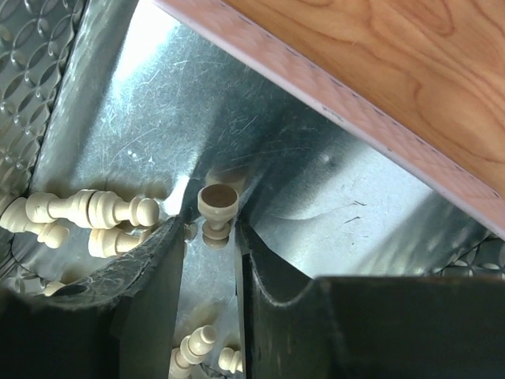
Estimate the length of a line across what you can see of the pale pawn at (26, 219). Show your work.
Actual span: about 2.8 cm
Endpoints: (6, 209), (65, 238)
Span in the image = sqrt((65 - 6)^2 + (238 - 209)^2) = 66 px
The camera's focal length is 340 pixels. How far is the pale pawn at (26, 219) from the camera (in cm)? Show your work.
Depth = focal length * actual span / span in the image = 340 * 2.8 / 66 = 14.4 cm
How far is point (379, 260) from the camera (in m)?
0.148
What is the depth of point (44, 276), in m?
0.192
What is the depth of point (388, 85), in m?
0.115
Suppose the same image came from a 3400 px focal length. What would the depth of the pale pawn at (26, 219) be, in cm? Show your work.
Depth = focal length * actual span / span in the image = 3400 * 2.8 / 66 = 144.2 cm
